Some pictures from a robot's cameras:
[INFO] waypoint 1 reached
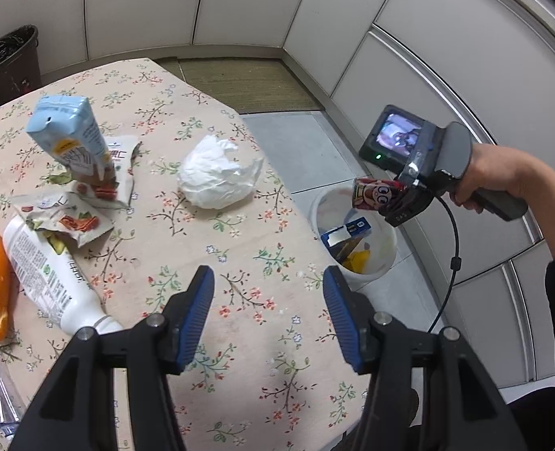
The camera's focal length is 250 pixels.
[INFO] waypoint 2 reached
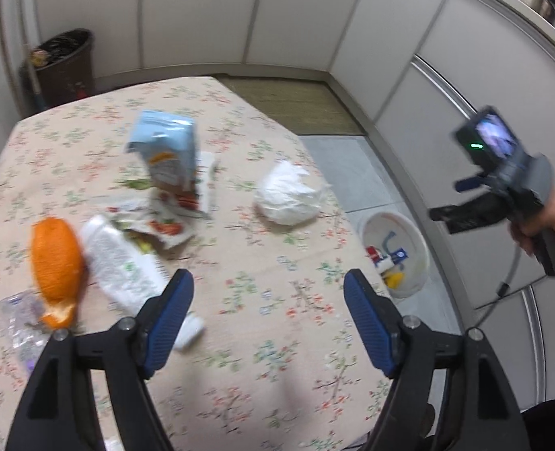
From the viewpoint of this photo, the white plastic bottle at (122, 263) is 0.21 m away.
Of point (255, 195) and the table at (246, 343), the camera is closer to the table at (246, 343).
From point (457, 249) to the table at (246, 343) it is 0.66 m.
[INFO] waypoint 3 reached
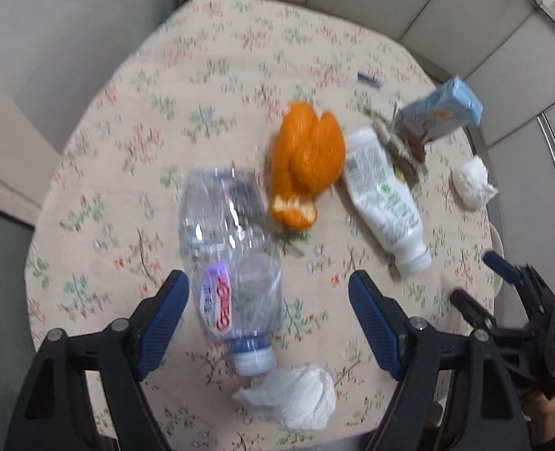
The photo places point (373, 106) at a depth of 0.30 m.
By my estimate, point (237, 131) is 0.24 m from the camera.
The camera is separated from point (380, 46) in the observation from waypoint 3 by 0.36 m.
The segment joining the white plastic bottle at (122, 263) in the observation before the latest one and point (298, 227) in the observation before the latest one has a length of 0.21 m.
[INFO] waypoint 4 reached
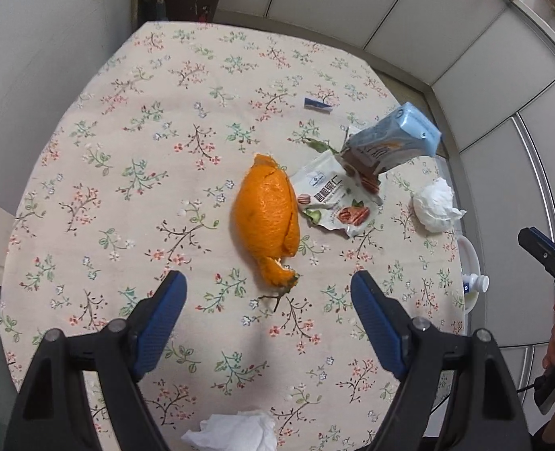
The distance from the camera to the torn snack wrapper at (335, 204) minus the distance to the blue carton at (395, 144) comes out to 0.05 m.
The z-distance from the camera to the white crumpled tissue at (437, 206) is 0.28 m.
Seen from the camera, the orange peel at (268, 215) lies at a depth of 0.20 m.
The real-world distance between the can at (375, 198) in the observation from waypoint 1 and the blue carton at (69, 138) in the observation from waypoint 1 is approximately 0.39 m.
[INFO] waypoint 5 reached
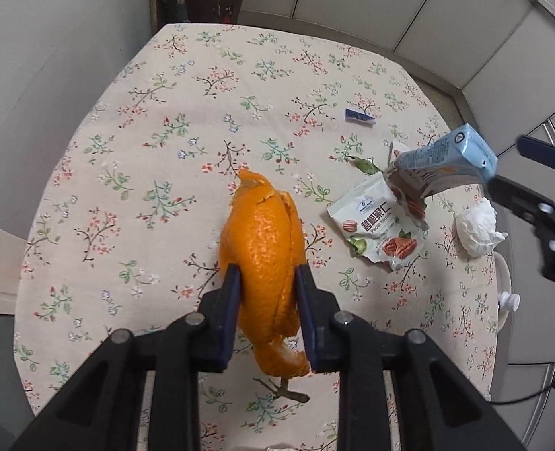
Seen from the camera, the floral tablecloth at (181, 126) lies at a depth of 0.23 m.
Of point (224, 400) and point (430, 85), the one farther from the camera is point (430, 85).
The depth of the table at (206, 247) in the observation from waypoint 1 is 0.24 m.
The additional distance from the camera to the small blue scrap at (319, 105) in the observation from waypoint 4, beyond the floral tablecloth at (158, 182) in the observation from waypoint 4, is 0.08 m.
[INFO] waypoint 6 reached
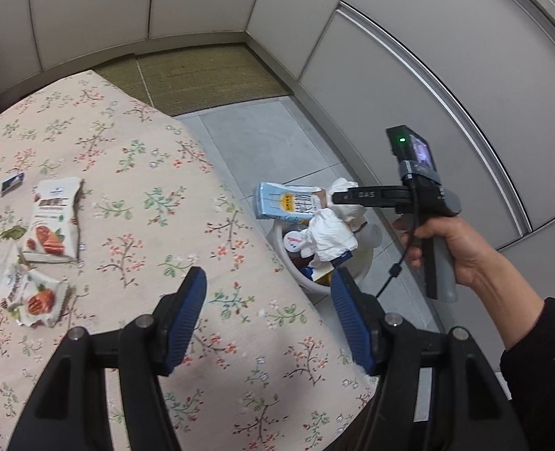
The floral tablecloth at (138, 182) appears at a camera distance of 0.24 m.
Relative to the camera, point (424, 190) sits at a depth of 0.23 m.
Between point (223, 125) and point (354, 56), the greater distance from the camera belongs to point (223, 125).
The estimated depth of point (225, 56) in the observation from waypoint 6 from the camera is 0.78 m.
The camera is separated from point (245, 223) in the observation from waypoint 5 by 0.11 m.
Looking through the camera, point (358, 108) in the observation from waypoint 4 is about 0.35 m away.
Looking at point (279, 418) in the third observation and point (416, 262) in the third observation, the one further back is point (416, 262) in the third observation.
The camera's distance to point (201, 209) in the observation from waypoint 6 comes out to 0.26 m.
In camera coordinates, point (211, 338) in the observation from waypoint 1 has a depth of 0.20 m.
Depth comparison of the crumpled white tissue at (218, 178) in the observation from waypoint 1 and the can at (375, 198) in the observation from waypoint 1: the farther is the can.
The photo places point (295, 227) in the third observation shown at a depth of 0.20 m.
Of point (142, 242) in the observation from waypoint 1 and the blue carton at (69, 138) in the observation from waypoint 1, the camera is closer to the blue carton at (69, 138) in the observation from waypoint 1.
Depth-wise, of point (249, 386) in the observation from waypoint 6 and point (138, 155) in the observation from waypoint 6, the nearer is point (249, 386) in the observation from waypoint 6.
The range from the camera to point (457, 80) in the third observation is 0.17 m.
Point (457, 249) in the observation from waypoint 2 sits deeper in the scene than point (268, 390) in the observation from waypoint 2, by 0.37 m.
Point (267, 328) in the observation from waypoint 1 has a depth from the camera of 0.22 m.
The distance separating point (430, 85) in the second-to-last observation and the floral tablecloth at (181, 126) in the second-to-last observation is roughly 1.10 m.
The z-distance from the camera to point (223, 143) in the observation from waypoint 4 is 0.26 m.
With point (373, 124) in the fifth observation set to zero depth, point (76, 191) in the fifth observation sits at -0.10 m.
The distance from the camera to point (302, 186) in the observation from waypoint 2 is 0.28 m.
